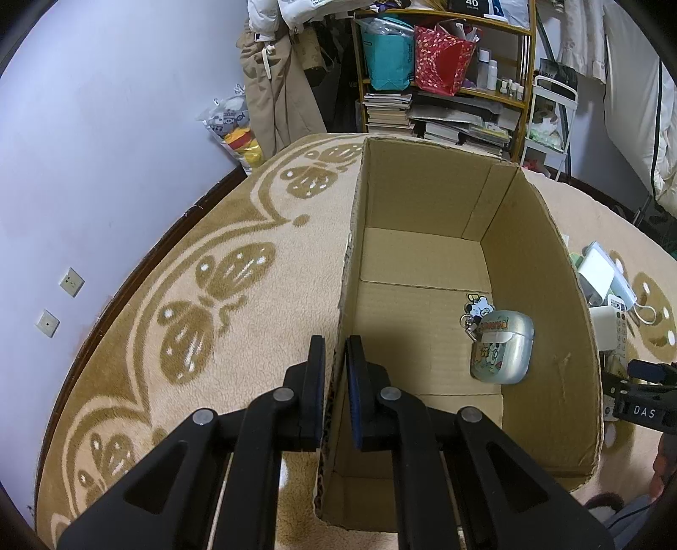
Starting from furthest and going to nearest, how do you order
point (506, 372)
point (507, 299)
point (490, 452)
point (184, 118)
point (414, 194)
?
point (184, 118), point (414, 194), point (507, 299), point (506, 372), point (490, 452)

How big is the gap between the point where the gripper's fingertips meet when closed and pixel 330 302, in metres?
0.124

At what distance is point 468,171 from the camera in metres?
0.193

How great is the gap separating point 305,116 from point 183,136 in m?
0.532

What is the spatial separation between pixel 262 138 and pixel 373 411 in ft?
3.728

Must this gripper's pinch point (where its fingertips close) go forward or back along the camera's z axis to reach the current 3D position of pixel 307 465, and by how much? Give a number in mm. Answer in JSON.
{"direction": "forward", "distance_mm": 32}

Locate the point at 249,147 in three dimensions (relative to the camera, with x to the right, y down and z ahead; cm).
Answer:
(-37.1, -56.1, 99.5)

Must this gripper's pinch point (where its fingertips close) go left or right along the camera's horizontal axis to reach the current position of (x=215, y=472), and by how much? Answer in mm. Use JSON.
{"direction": "left", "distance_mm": 32}

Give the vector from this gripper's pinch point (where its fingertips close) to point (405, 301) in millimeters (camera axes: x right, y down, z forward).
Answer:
(64, -12, 97)

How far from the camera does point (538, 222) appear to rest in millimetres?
155

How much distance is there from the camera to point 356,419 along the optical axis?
2.85 inches

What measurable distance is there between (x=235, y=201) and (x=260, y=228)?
10.0 cm

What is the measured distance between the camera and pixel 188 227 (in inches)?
40.92

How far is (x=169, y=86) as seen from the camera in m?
0.676

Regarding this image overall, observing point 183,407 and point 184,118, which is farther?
point 184,118

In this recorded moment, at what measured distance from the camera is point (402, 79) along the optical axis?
75.5cm

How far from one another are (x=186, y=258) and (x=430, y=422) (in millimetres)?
361

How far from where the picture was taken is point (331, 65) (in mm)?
867

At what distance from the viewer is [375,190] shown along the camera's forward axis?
0.771 ft

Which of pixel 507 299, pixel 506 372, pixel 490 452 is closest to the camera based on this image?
pixel 490 452

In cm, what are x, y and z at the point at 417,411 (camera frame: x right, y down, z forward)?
(2.5, 4.0, 6.8)

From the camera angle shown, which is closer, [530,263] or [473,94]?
[530,263]

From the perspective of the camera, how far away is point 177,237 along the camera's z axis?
999 millimetres

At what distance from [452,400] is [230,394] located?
0.192 meters

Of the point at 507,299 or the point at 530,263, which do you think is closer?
the point at 530,263

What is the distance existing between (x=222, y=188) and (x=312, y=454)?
123.7 cm

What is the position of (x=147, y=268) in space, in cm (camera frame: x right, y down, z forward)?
(-79.0, -3.4, 90.3)
